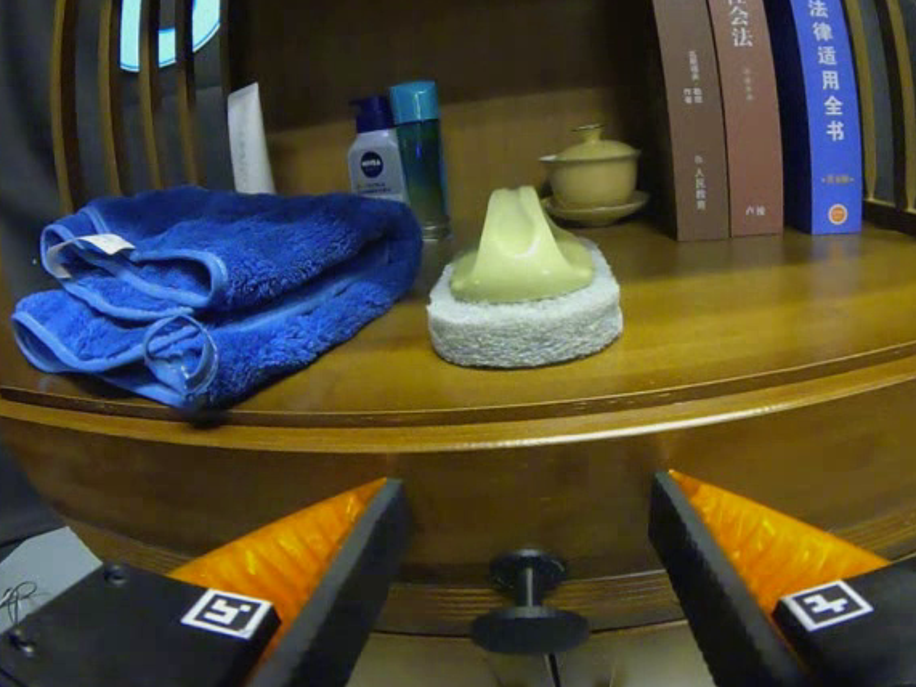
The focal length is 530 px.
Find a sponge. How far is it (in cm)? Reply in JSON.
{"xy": [504, 336], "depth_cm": 17.2}
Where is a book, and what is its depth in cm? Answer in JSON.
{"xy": [804, 7], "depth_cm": 26.1}
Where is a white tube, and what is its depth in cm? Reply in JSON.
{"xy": [247, 119], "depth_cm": 37.8}
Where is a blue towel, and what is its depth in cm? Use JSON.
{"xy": [204, 304], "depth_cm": 17.0}
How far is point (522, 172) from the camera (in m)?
0.477
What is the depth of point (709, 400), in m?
0.147
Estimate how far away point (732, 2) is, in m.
0.280
